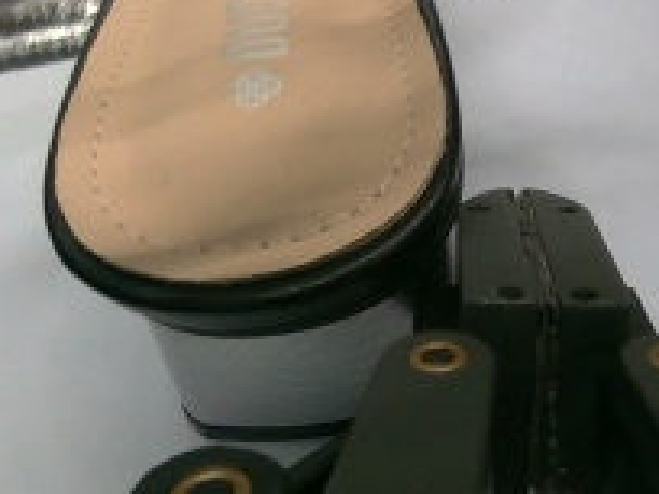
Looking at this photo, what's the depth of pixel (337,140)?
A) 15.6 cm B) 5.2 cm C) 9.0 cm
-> C) 9.0 cm
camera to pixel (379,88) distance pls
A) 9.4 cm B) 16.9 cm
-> A) 9.4 cm
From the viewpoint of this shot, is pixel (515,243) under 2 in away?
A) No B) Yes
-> A) No
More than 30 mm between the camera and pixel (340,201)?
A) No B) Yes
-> B) Yes
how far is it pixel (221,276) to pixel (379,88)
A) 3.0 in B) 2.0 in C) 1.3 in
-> C) 1.3 in
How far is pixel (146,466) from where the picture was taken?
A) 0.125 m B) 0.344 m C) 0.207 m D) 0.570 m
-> A) 0.125 m
